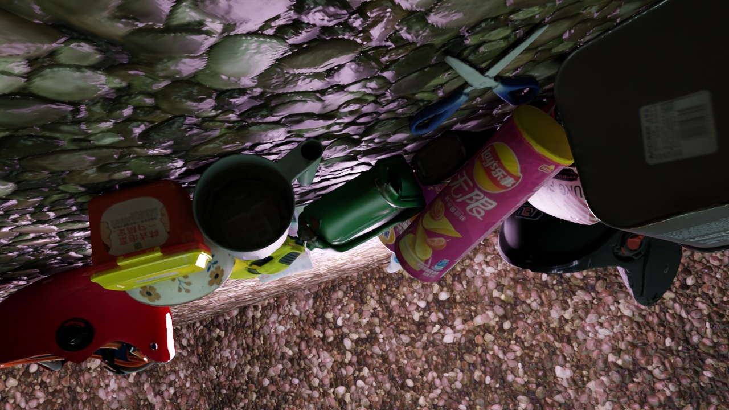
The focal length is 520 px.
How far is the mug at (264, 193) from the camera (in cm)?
48.2
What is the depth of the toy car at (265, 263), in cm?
58.3
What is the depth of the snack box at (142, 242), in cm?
45.4
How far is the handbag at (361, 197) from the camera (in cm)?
57.6
